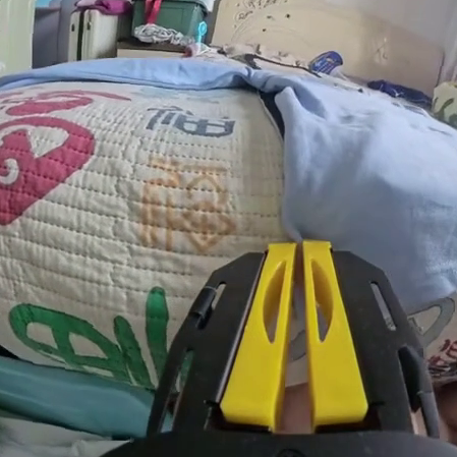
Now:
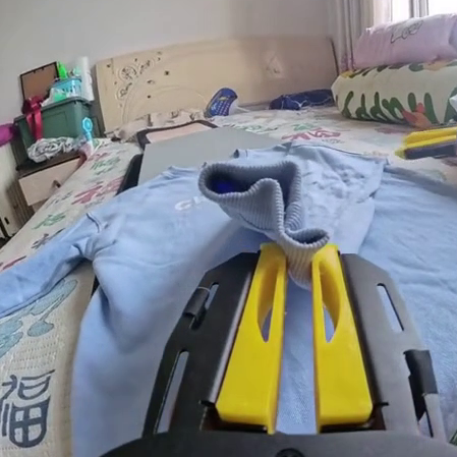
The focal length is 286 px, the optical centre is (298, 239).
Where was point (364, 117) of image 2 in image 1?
[456, 124]
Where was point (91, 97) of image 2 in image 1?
[210, 7]
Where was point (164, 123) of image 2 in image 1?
[271, 57]
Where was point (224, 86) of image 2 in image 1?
[334, 49]
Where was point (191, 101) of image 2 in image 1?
[300, 50]
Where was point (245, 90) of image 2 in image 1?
[351, 61]
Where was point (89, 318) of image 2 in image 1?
[288, 93]
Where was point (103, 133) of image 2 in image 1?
[210, 43]
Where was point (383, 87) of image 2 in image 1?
out of view
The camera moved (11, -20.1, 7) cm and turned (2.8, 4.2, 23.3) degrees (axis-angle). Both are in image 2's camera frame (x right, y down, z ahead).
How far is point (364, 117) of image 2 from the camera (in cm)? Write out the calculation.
Same point in image 1: (456, 124)
Lens distortion: too large to triangulate
Estimated depth ≈ 131.6 cm
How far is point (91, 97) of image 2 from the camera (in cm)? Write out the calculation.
Same point in image 1: (210, 7)
Lens distortion: too large to triangulate
Estimated depth ≈ 161.8 cm
